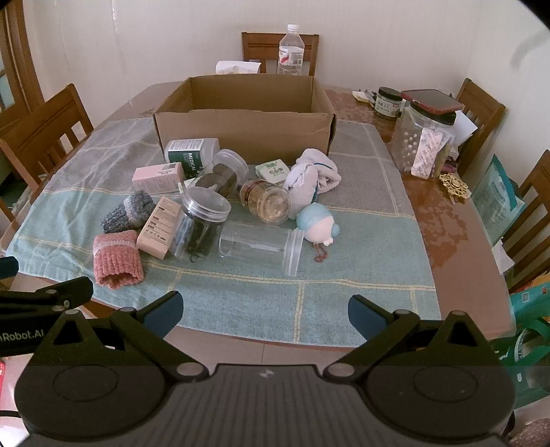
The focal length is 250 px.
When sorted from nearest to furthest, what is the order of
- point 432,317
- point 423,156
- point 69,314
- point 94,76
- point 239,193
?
1. point 69,314
2. point 432,317
3. point 239,193
4. point 423,156
5. point 94,76

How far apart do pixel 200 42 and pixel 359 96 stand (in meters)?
0.96

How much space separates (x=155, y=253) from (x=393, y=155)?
46.4 centimetres

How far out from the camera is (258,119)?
352 millimetres

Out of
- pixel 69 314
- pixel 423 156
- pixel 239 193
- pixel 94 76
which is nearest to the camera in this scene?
pixel 69 314

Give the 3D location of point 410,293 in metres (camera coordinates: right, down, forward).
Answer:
(0.179, 0.070, 0.274)

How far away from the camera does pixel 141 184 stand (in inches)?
14.22

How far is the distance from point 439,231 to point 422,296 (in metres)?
0.14

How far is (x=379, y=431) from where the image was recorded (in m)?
0.03

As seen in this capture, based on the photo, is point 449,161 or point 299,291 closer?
point 299,291

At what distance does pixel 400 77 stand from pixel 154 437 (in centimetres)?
154.4

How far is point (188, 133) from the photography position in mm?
374

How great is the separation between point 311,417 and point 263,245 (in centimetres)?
23.1

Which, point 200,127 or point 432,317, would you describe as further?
point 200,127

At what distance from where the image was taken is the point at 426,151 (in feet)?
1.28

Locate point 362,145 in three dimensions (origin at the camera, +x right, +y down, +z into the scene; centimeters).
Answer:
(20.2, -18.8, 48.0)

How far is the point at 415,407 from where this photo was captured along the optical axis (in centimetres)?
3.7

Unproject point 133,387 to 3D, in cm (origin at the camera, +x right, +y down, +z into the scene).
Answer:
(-3.0, 3.4, 4.5)

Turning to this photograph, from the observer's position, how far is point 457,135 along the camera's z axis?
3.015 feet

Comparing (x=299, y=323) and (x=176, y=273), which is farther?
(x=176, y=273)

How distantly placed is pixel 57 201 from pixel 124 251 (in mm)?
280

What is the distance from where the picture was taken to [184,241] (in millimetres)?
278

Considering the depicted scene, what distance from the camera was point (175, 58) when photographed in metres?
1.12
